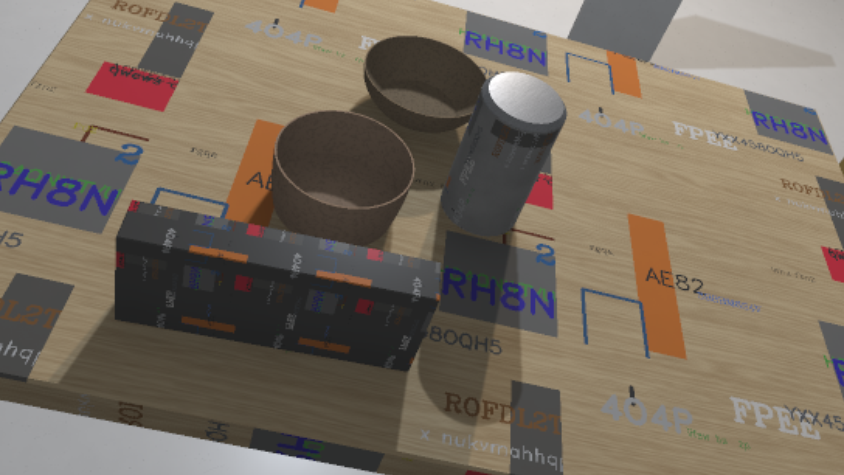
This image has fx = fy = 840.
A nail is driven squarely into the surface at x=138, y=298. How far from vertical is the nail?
90°.
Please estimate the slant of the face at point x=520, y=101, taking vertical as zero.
90°.
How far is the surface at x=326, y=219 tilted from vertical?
4°.
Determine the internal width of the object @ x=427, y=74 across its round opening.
111 millimeters.
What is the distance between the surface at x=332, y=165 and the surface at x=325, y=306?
180 millimeters.
